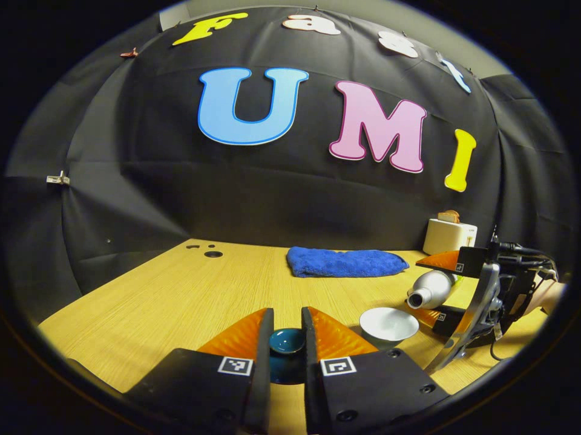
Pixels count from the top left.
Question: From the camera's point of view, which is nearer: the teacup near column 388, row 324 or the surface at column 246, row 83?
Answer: The teacup near column 388, row 324

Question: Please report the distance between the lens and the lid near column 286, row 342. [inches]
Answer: 3.8 inches

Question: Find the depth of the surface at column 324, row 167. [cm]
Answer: 55.3 centimeters

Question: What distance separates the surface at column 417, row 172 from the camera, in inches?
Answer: 22.5 inches

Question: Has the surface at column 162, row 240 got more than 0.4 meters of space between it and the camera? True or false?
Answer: True

